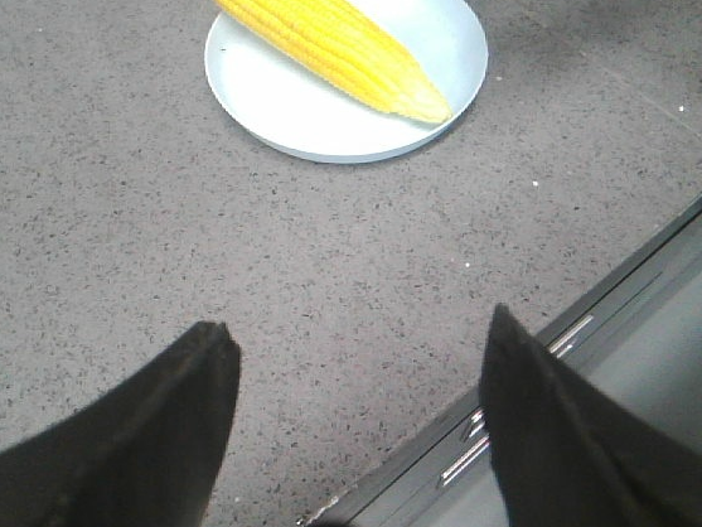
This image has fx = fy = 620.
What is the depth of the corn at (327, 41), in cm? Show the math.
Physical size ~ 4.5 cm
Edges: (309, 68), (352, 6)
Size in pixels = sqrt((352 - 309)**2 + (68 - 6)**2) = 75 px
Distance from the camera = focal length * physical size / size in pixels = 620 * 4.5 / 75 = 37.2 cm
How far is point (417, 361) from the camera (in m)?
0.307
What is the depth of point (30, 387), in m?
0.302
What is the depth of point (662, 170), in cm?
37.1
